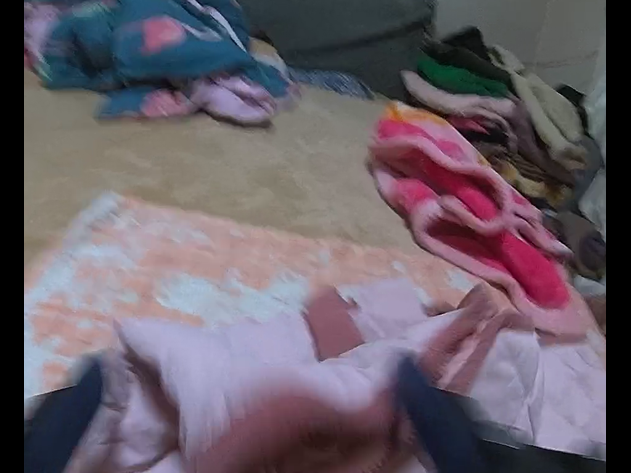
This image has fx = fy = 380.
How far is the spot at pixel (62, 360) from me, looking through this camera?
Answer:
0.28 meters
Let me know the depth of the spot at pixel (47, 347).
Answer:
0.28 meters
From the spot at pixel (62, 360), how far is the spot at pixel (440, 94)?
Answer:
1.71 meters
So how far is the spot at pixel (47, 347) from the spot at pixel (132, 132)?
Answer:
0.58 meters
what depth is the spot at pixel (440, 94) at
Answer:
1.58 meters
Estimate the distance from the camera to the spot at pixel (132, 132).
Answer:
0.73 meters
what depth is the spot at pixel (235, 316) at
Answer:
0.40 meters
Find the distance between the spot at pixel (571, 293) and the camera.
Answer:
0.72 meters
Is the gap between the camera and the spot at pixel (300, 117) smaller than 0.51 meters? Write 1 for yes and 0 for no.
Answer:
0
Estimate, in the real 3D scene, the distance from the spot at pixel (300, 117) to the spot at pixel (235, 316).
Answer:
0.85 meters
